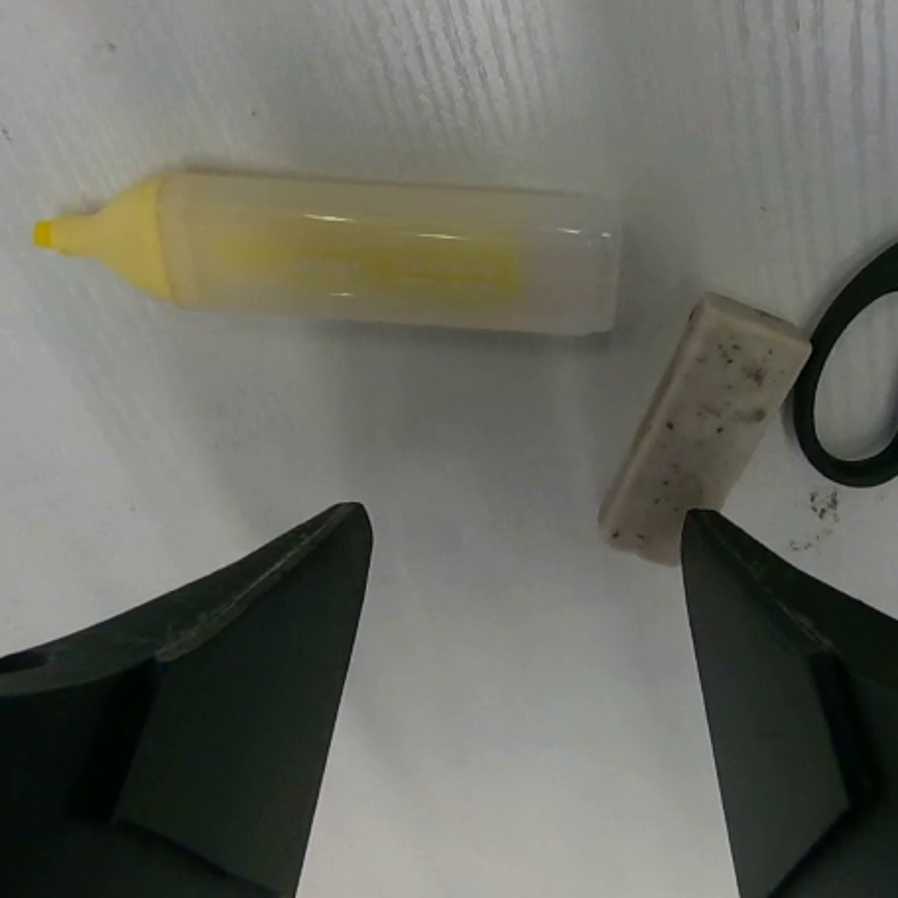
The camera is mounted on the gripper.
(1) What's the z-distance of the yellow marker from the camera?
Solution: around 12.8 cm
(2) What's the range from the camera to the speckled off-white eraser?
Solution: around 13.9 cm
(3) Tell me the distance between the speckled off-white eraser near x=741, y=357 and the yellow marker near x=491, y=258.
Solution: around 4.8 cm
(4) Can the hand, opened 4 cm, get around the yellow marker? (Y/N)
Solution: Y
